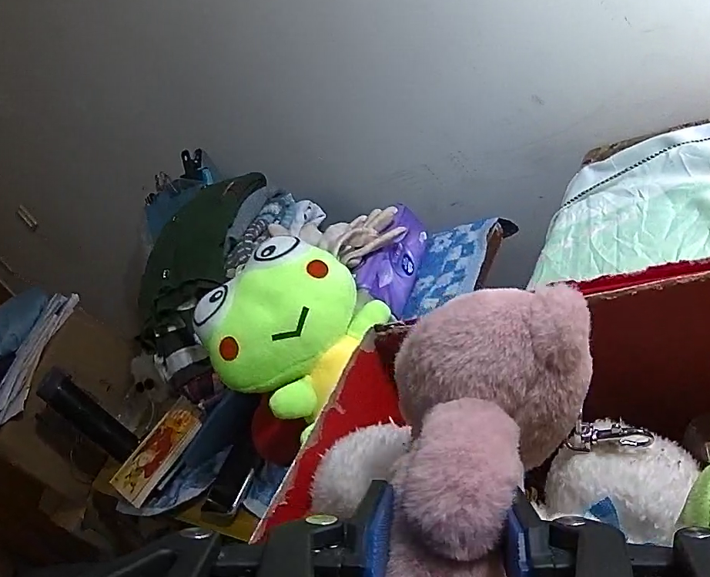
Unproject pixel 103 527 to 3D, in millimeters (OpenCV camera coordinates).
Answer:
(-561, 488, 1079)

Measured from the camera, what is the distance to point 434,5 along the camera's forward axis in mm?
580

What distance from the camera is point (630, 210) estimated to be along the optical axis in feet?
1.518

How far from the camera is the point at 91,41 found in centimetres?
87.5

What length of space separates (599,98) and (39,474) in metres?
1.160

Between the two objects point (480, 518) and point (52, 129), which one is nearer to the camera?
point (480, 518)

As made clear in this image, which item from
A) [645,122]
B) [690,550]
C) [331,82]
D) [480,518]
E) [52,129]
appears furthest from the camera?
[52,129]

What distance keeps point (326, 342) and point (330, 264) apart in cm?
6.6

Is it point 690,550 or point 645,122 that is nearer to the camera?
point 690,550

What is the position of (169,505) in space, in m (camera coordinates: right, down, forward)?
(-0.237, 0.257, 0.647)

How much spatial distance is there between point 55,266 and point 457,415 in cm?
184.0

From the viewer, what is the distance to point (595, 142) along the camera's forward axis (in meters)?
0.596

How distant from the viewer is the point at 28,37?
94.2 centimetres

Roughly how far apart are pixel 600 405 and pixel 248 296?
30.2 cm

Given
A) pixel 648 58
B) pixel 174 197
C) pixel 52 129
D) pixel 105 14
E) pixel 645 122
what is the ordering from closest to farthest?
pixel 648 58 < pixel 645 122 < pixel 105 14 < pixel 174 197 < pixel 52 129

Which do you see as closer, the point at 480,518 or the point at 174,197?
the point at 480,518

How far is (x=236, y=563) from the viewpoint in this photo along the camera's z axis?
0.088 metres

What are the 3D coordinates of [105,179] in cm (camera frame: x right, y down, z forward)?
(-54.9, -24.6, 115.9)

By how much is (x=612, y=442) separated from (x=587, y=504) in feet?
0.089

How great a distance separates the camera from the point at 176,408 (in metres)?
0.810

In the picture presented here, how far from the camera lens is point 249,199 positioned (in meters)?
0.739

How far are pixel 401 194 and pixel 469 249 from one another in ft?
0.687

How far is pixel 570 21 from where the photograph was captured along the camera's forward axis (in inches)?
20.28
